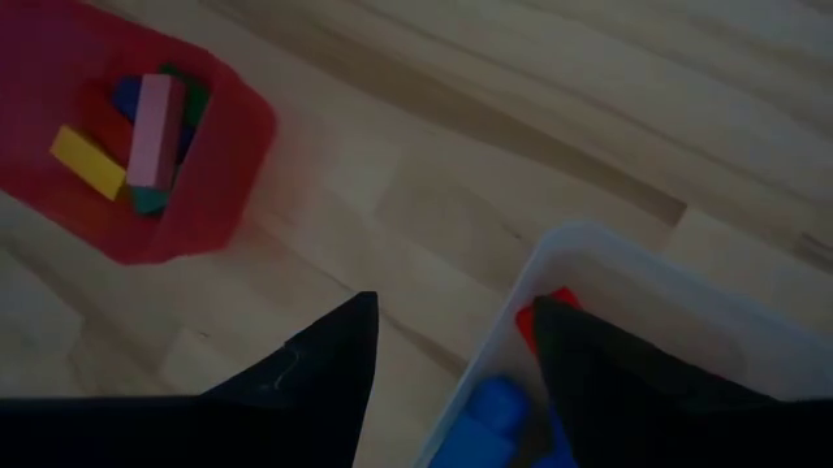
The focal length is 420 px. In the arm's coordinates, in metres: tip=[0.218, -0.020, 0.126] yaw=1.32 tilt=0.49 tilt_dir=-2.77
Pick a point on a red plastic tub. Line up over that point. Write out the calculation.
Red plastic tub: at (70, 47)
Where the gripper would land: (510, 276)
Gap right in the image ~ -0.302 m
Gap up in the image ~ 0.157 m
Image right, in the arm's axes = (cos(yaw), sin(yaw)) = (cos(1.32), sin(1.32)) = (0.248, 0.969)
Image up, in the arm's axes = (-sin(yaw), cos(yaw)) = (-0.969, 0.248)
Move = gap right * image right + gap up * image up = -0.302 * (0.248, 0.969) + 0.157 * (-0.969, 0.248) = (-0.227, -0.254) m
Goal = tip + move = (0.218, -0.020) + (-0.227, -0.254) = (-0.009, -0.274) m
Distance to move = sqrt((-0.227)**2 + (-0.254)**2) = 0.341 m
Lined up to begin with (within 0.02 m)? 0.341 >= 0.02, so no
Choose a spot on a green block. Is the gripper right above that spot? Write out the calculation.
Green block: at (191, 99)
Where the gripper would land: (510, 276)
Gap right in the image ~ -0.211 m
Gap up in the image ~ 0.116 m
Image right, in the arm's axes = (cos(yaw), sin(yaw)) = (cos(1.32), sin(1.32)) = (0.248, 0.969)
Image up, in the arm's axes = (-sin(yaw), cos(yaw)) = (-0.969, 0.248)
Move = gap right * image right + gap up * image up = -0.211 * (0.248, 0.969) + 0.116 * (-0.969, 0.248) = (-0.165, -0.176) m
Goal = tip + move = (0.218, -0.020) + (-0.165, -0.176) = (0.053, -0.196) m
Distance to move = sqrt((-0.165)**2 + (-0.176)**2) = 0.241 m
Lined up (within 0.02 m)? 0.241 >= 0.02, so no
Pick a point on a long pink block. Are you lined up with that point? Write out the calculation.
Long pink block: at (158, 124)
Where the gripper would land: (510, 276)
Gap right in the image ~ -0.222 m
Gap up in the image ~ 0.096 m
Image right, in the arm's axes = (cos(yaw), sin(yaw)) = (cos(1.32), sin(1.32)) = (0.248, 0.969)
Image up, in the arm's axes = (-sin(yaw), cos(yaw)) = (-0.969, 0.248)
Move = gap right * image right + gap up * image up = -0.222 * (0.248, 0.969) + 0.096 * (-0.969, 0.248) = (-0.148, -0.191) m
Goal = tip + move = (0.218, -0.020) + (-0.148, -0.191) = (0.070, -0.211) m
Distance to move = sqrt((-0.148)**2 + (-0.191)**2) = 0.242 m
Lined up (within 0.02 m)? 0.242 >= 0.02, so no
